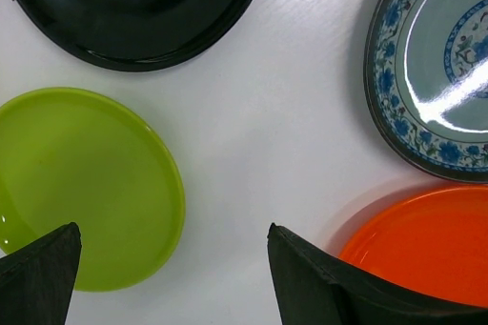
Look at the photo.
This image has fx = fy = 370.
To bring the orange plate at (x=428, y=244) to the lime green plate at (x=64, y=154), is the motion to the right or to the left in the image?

left

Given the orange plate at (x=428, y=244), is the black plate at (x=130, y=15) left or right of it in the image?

left

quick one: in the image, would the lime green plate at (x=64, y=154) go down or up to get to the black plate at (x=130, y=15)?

up

